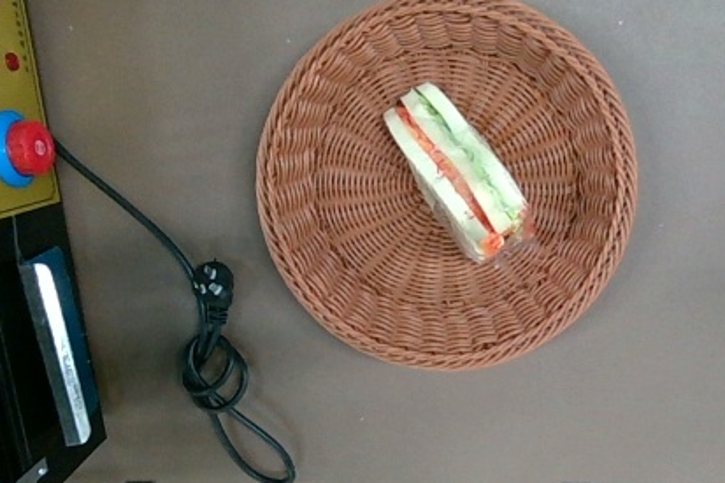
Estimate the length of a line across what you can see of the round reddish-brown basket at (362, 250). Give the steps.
Actual size ~ 28.8 cm
Opposite edges: (258, 180), (636, 180)
Size in the image = 636 - 258 = 378 px
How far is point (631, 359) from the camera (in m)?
0.610
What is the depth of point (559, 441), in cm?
63.5
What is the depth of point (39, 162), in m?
0.522
